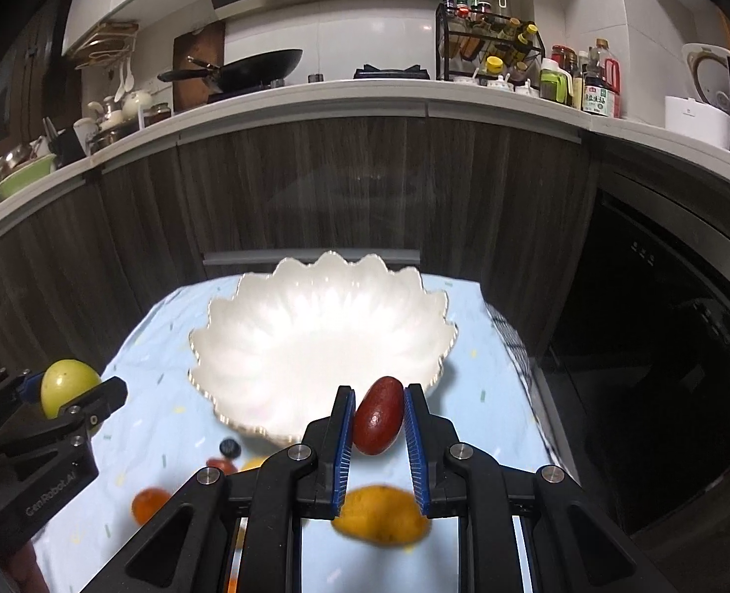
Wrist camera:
- Find the distance between pixel (557, 161) and the camera. Report lengths in cm. Reply in plain English.
- Pixel (557, 161) sits 52.6 cm from the camera.
- Which lies at the greater depth: pixel (441, 318) or pixel (372, 246)? Reply in plain English.
- Of pixel (441, 318) and pixel (372, 246), the more remote from the camera is pixel (372, 246).
- Determine the distance from pixel (441, 318) to pixel (557, 161). Report lengths in cm. Reply in plain English.
- The 3D distance between pixel (441, 318) and pixel (557, 161) comes to 51.7 cm.
- Which sits closer to the camera, pixel (541, 321) or pixel (568, 208), in this frame? Reply in plain English.
- Looking at pixel (541, 321) and pixel (568, 208), the camera sits closer to pixel (568, 208).
- Out of pixel (145, 330) and pixel (310, 494), which is closer in? Reply in plain English.
- Between pixel (145, 330) and pixel (310, 494), the lens is nearest to pixel (310, 494).
- How far apart, point to point, are pixel (310, 494) and pixel (372, 246) in cm? Reply in plain English.
- From pixel (310, 494) to pixel (372, 246) it is 66.6 cm.
